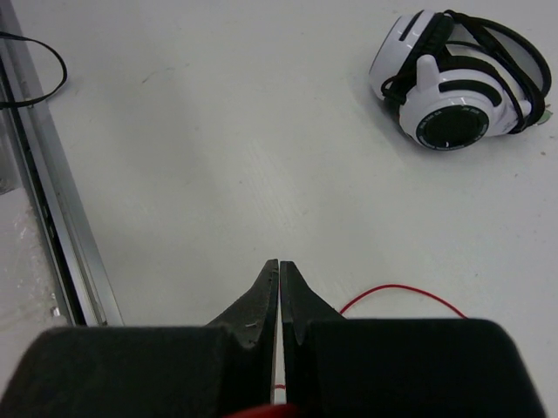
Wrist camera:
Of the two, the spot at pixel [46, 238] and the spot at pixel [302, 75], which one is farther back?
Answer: the spot at pixel [302, 75]
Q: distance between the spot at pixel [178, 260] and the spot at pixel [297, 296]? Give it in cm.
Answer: 26.9 centimetres
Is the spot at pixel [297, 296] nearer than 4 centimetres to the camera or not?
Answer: no
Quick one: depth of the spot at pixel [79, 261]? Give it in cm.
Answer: 34.4 centimetres
